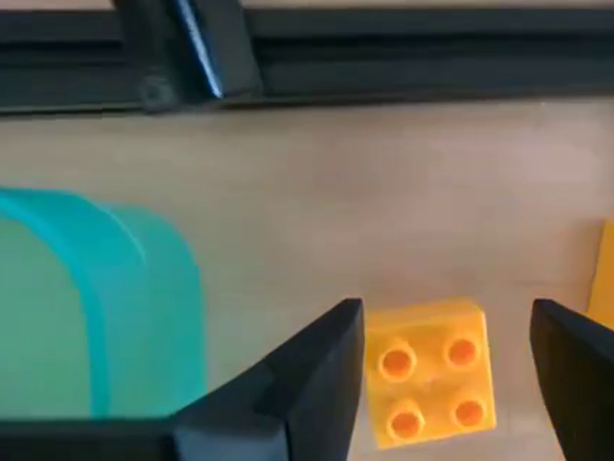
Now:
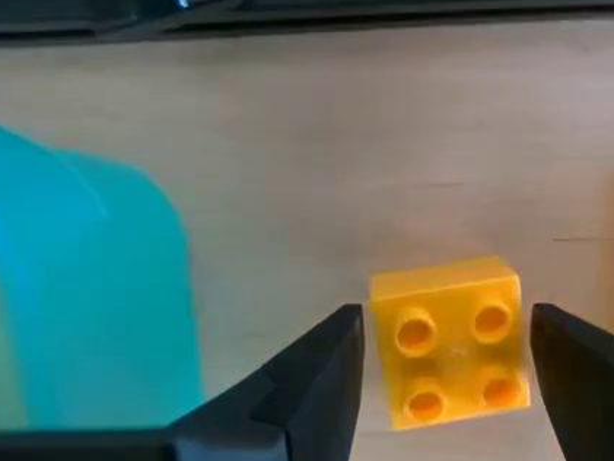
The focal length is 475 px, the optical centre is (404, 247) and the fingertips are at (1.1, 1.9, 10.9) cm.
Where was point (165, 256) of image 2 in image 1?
[185, 294]
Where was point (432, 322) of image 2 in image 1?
[411, 352]
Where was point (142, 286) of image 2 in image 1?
[167, 320]
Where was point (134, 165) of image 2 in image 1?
[160, 216]
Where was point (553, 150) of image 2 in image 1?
[514, 209]
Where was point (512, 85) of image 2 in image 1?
[480, 155]
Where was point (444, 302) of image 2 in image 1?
[422, 335]
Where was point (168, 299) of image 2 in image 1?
[186, 332]
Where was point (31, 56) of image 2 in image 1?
[80, 126]
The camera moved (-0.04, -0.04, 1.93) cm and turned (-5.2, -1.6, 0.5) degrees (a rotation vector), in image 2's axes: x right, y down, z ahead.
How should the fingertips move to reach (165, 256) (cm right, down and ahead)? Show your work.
Same point in image 1: (185, 294)
Lens distortion: small
Corrected for the turn = (185, 294) rotated by (5.2, 1.6, -0.5) degrees = (202, 252)
Shift in x = 202 − 165 = 37 px
Pixels from centre = 202 − 404 = -202 px
Depth = (focal length × move right − pixels from centre × move ahead) / shift = (475 × (-0.04) − (-202) × 1.93) / 37 = (-19 − (-389.86)) / 37 = 370.86 / 37 = 10.0 cm
Right of the camera = (x − centre x) × depth / focal length = (165 − 404) × 10.0 / 475 = -5.0 cm
Down from the camera = (y − centre y) × depth / focal length = (256 − 247) × 10.0 / 475 = 0.2 cm
From the fingertips = (right, down, depth) − fingertips = (-5.0, 0.2, 10.0) − (1.1, 1.9, 10.9) = (-6.1, -1.7, -0.9) cm
Between the fingers? no
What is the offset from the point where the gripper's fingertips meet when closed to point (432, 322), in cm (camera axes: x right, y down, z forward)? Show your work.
Same point in image 1: (411, 352)
Lens distortion: small, but the shift is too small to rely on once the turn is undone
Depth by eye ≈ 9.8 cm
Right of the camera = (x − centre x) × depth / focal length = (432 − 404) × 9.8 / 475 = 0.6 cm
Down from the camera = (y − centre y) × depth / focal length = (322 − 247) × 9.8 / 475 = 1.5 cm
From the fingertips = (right, down, depth) − fingertips = (0.6, 1.5, 9.8) − (1.1, 1.9, 10.9) = (-0.5, -0.4, -1.1) cm
Between the fingers? yes
